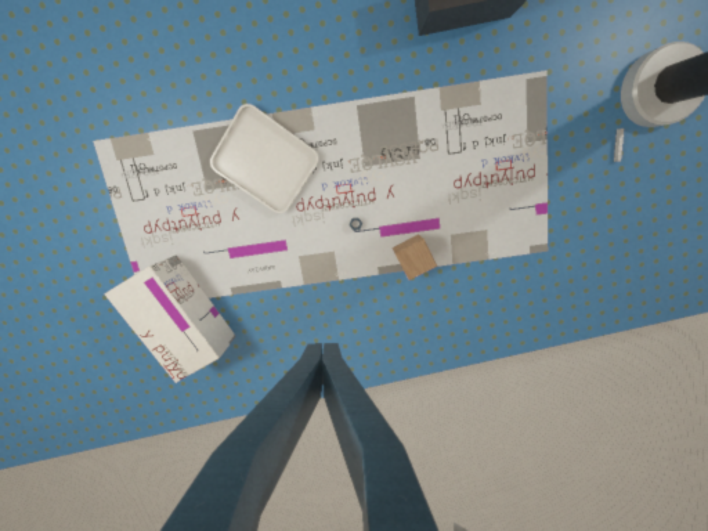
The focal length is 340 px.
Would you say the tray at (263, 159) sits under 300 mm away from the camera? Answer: No
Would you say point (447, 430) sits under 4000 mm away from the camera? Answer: Yes
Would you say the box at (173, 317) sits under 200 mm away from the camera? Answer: No
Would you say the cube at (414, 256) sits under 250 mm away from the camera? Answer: No
